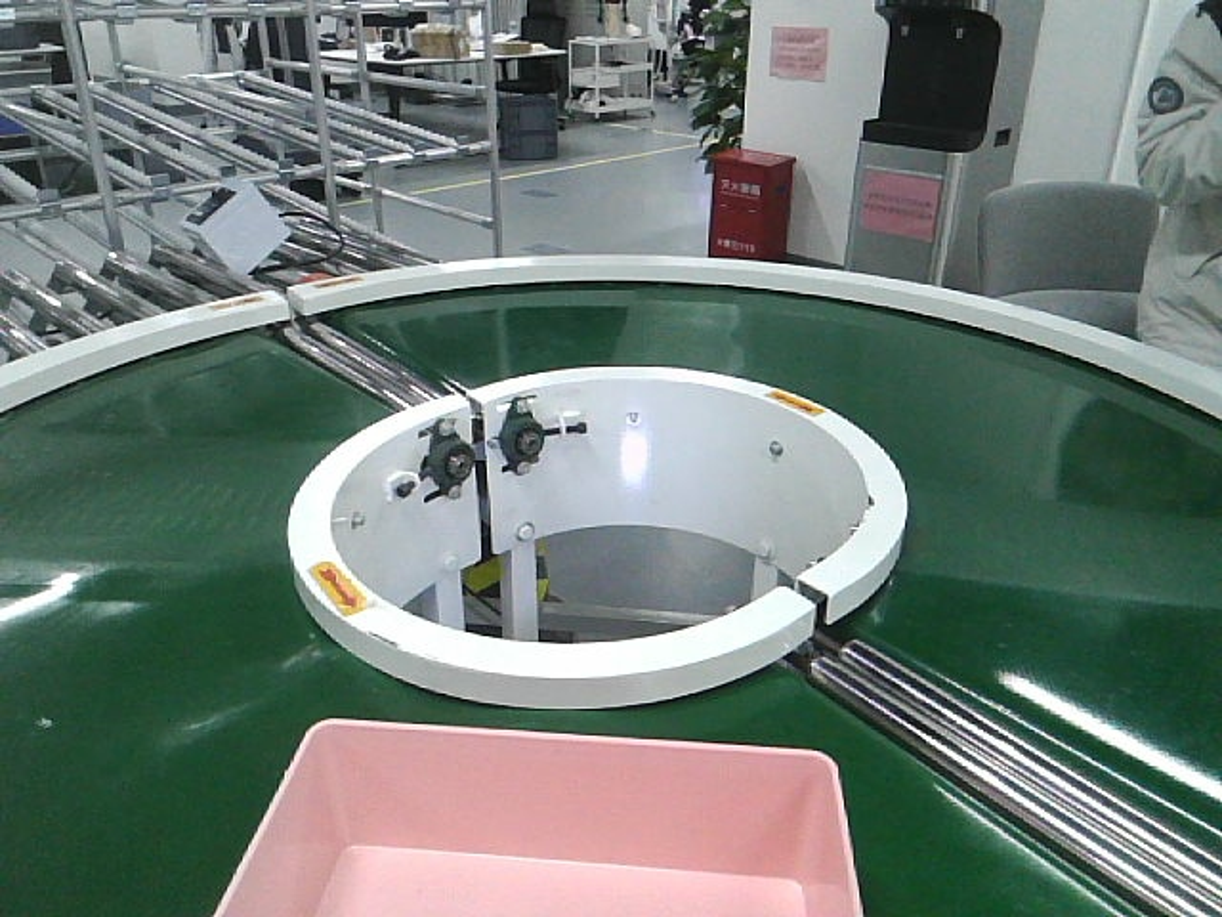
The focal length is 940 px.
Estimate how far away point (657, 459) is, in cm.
128.3
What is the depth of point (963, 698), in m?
0.774
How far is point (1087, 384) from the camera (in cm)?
137.0
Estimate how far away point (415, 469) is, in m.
1.112
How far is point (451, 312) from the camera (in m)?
1.666
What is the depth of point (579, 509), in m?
1.320
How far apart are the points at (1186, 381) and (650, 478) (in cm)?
72.0
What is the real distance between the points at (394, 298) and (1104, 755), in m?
1.289
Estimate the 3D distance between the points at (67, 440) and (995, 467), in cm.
112.7
